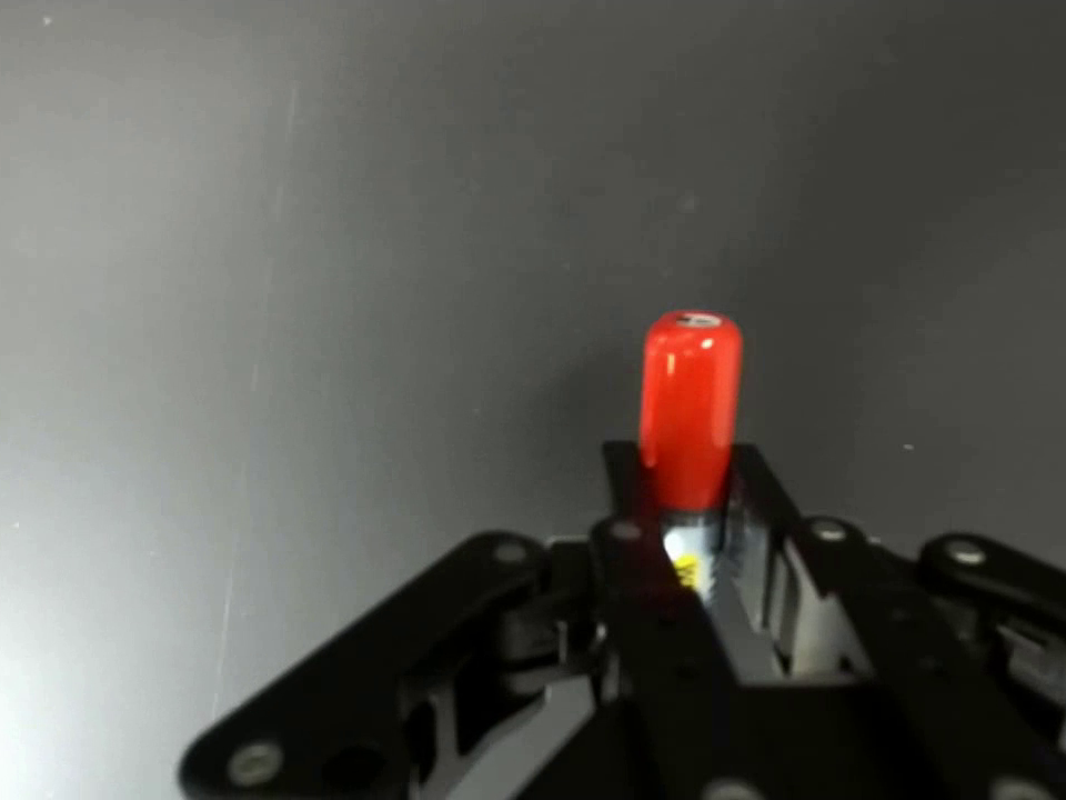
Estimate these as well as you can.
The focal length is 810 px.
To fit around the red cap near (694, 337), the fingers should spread 1.8 cm.
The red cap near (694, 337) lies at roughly 15.7 cm from the camera.
